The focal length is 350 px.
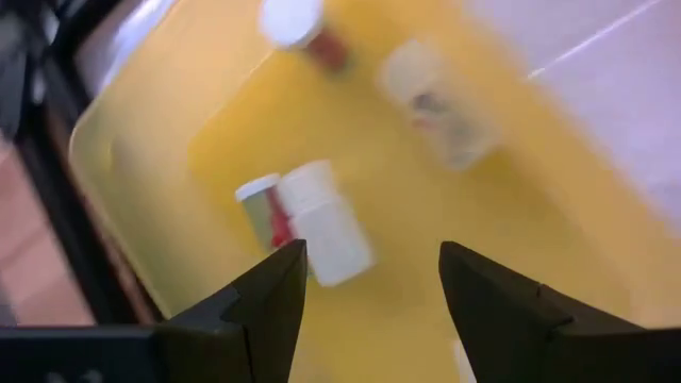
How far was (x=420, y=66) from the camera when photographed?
0.20 metres

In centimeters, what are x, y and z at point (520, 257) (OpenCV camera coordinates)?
(9.8, 3.5, 19.0)

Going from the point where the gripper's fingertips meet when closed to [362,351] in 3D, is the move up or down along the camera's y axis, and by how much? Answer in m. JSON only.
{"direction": "down", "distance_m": 0.074}

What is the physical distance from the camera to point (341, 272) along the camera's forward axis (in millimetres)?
181

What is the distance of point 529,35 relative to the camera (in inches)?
7.63

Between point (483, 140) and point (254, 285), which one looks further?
point (483, 140)

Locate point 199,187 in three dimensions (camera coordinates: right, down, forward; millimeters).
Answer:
(-93, -5, 222)

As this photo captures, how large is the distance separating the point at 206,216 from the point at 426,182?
0.455ft

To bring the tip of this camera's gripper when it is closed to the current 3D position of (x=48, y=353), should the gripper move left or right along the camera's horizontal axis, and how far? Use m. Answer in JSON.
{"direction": "left", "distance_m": 0.041}

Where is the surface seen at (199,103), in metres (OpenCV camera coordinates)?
(-0.093, -0.059, 0.222)

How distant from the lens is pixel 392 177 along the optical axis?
20.1 cm

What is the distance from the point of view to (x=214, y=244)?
22.0 centimetres

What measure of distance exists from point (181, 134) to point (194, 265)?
0.09 metres

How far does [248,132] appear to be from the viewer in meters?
0.22

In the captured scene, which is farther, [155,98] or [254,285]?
[155,98]

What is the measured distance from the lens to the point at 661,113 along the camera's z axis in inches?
6.99

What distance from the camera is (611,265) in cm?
18.3

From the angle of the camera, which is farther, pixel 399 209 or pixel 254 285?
pixel 399 209

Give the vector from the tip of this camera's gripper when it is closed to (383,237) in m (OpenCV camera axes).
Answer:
(0.013, 0.006, 0.093)

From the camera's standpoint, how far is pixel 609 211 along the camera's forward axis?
18.4cm

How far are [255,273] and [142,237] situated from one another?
0.595ft

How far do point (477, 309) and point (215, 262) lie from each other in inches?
7.02

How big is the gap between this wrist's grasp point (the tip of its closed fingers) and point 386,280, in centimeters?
9.7

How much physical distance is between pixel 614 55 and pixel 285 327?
0.714 ft

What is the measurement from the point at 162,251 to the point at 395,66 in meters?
0.19
